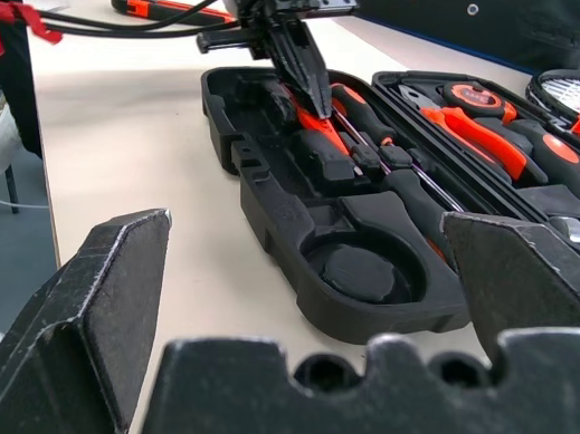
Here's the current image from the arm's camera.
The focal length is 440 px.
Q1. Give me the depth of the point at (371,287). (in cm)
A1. 19.7cm

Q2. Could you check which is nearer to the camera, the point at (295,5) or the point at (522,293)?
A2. the point at (522,293)

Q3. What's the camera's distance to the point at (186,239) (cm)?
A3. 21.8cm

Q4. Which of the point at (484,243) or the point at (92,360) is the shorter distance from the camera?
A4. the point at (92,360)

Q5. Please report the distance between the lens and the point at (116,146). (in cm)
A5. 27.2cm

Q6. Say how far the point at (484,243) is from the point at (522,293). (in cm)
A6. 1.5cm

